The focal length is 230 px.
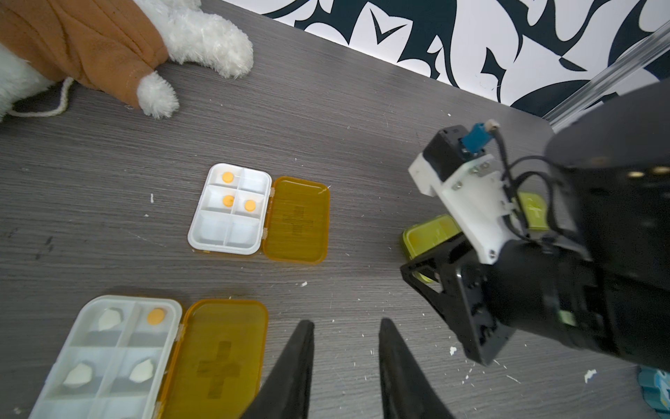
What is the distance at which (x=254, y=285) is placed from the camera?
0.24 m

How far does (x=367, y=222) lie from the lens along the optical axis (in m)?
0.32

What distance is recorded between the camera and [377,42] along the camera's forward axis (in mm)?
533

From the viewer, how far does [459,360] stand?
0.907 feet

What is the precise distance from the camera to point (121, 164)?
0.799ft

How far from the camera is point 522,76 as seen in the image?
627 millimetres

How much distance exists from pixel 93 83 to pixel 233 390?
12.51 inches

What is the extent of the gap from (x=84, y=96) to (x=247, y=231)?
23.8 centimetres

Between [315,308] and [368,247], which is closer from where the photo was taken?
[315,308]

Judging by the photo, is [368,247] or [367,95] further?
[367,95]

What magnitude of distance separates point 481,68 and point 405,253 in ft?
1.82

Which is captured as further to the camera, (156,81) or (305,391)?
(156,81)

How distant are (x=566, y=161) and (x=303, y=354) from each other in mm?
121

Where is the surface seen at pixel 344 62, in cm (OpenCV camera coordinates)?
(0.9, -26.6, 47.9)

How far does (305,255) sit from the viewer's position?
267mm

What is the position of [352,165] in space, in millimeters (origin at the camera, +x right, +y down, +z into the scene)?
(19, -52, 356)

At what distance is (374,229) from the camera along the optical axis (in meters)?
0.32

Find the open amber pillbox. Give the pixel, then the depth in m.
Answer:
[163, 362], 0.182 m
